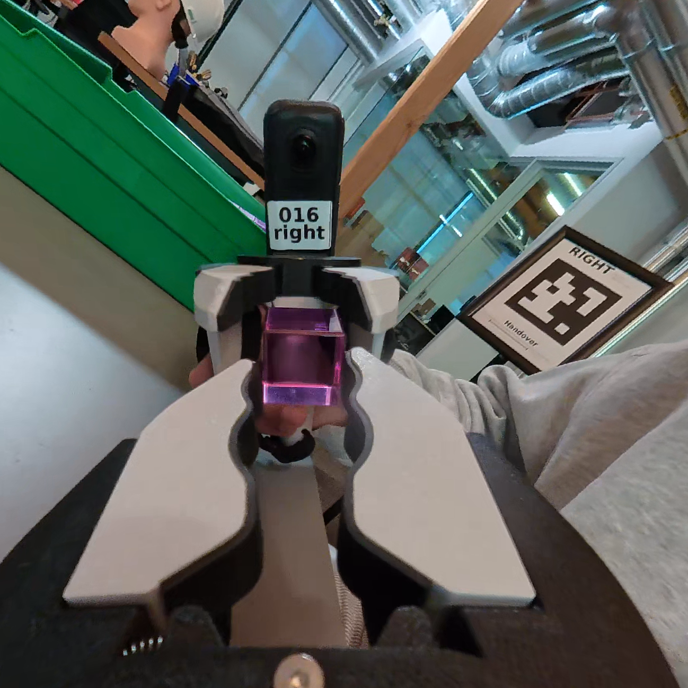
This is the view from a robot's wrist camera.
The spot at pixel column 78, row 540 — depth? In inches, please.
2.5 in
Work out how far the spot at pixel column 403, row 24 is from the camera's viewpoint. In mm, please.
4866 mm
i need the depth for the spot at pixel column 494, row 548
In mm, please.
69 mm
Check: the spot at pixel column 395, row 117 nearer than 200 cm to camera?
no
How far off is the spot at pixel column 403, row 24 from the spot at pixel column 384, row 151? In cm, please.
286.0 cm
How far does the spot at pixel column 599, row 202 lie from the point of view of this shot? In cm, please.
305.6 cm
